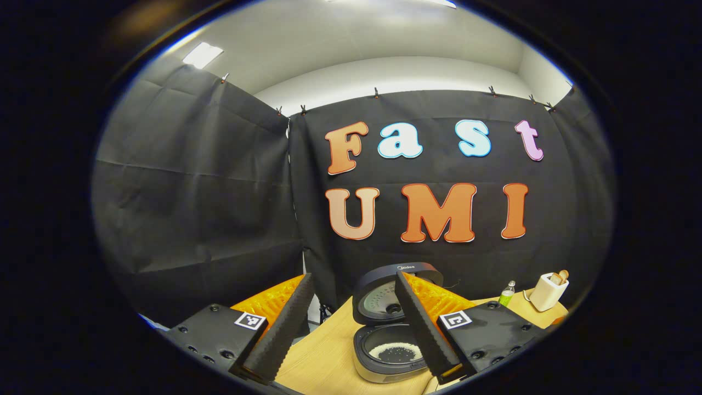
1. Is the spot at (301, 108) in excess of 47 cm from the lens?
yes
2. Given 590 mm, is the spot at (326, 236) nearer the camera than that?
no
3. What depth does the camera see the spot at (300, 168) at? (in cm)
114.2 cm
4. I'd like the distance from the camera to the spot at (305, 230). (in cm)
113.0 cm
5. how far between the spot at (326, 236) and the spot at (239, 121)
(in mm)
973 mm
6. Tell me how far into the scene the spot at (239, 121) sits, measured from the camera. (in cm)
73.6 cm
